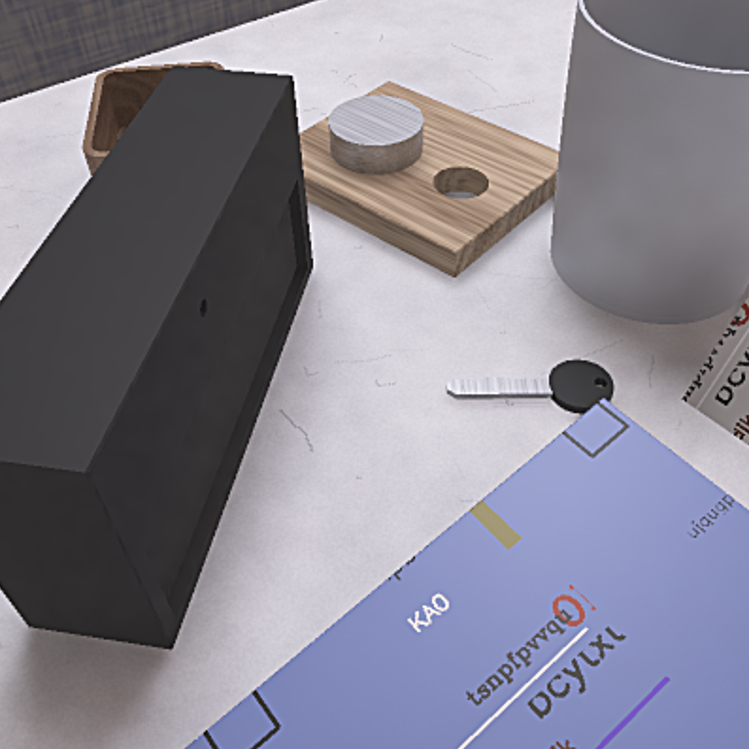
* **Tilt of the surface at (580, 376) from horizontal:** 0 deg
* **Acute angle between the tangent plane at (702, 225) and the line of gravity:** 3 deg
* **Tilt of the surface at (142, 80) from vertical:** 2 deg
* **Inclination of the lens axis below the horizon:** 47 deg
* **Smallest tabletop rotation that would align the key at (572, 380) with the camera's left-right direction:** 9 deg
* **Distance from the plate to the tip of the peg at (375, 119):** 13 mm
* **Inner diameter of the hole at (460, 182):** 22 mm
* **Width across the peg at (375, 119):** 37 mm
